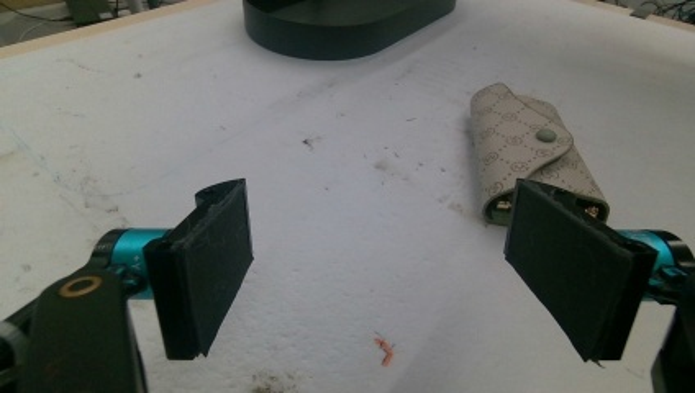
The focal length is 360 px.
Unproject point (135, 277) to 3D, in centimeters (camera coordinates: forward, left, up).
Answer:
(7.4, 4.4, -1.7)

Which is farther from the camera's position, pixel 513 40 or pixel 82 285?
pixel 513 40

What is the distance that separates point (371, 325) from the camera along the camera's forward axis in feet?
0.493

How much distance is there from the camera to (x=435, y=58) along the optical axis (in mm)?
340

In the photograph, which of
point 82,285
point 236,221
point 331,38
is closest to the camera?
point 82,285

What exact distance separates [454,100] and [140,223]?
23.8 centimetres

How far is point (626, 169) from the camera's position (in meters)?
0.240

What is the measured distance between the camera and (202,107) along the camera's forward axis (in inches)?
9.97

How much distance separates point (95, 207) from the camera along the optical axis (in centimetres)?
18.2

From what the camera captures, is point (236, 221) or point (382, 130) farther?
point (382, 130)

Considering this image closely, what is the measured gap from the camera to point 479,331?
15.2 centimetres

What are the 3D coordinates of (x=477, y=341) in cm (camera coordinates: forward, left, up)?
(14.9, -5.5, -6.1)

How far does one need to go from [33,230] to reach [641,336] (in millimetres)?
285

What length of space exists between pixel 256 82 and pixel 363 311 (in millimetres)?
205

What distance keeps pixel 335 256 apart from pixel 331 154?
77mm

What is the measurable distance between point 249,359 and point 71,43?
12.99 inches

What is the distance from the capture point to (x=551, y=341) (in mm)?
151

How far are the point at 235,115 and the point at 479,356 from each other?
20.8 centimetres

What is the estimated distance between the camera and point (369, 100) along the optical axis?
0.907 ft

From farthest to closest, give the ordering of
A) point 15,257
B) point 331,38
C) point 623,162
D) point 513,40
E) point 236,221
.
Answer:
point 513,40 → point 331,38 → point 623,162 → point 15,257 → point 236,221

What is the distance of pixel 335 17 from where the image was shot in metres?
0.393

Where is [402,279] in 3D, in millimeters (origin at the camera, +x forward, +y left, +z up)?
(167, -26, -39)

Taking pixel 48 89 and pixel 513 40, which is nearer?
pixel 48 89
